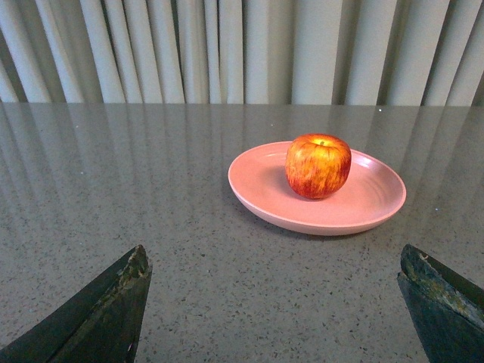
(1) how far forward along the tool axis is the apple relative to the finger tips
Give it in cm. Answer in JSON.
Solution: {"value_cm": 20}
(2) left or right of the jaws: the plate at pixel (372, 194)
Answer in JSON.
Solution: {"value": "right"}
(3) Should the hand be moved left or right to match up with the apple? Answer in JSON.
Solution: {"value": "right"}
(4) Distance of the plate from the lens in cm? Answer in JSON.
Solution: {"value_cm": 34}
